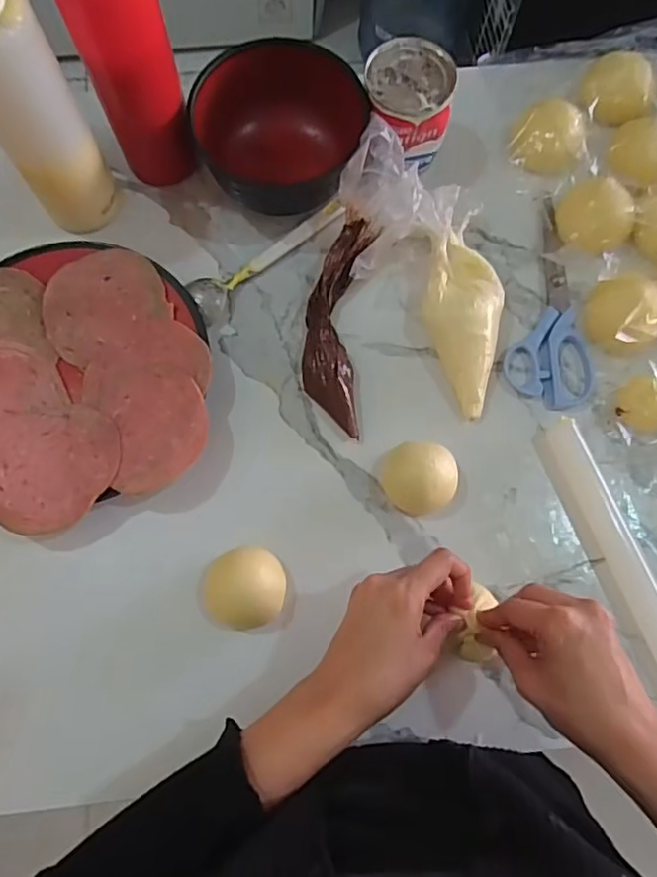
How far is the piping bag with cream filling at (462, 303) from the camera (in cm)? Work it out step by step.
Opposite edges: (443, 188), (476, 419)
Physical size across the view: about 18.7 cm
Apparent size = sqrt((476 - 443)^2 + (419 - 188)^2) = 233 px
Focal length: about 600 px
Distance from the camera = focal length * physical size / apparent size = 600 * 18.7 / 233 = 48.2 cm
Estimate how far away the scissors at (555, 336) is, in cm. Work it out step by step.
Opposite edges: (543, 202), (589, 398)
Physical size across the view: about 17.1 cm
Apparent size = sqrt((589 - 543)^2 + (398 - 202)^2) = 201 px
Distance from the camera = focal length * physical size / apparent size = 600 * 17.1 / 201 = 51.0 cm
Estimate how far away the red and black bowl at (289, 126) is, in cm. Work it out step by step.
Opposite edges: (188, 115), (370, 115)
Physical size across the view: about 15.6 cm
Apparent size = 370 - 188 = 182 px
Distance from the camera = focal length * physical size / apparent size = 600 * 15.6 / 182 = 51.4 cm
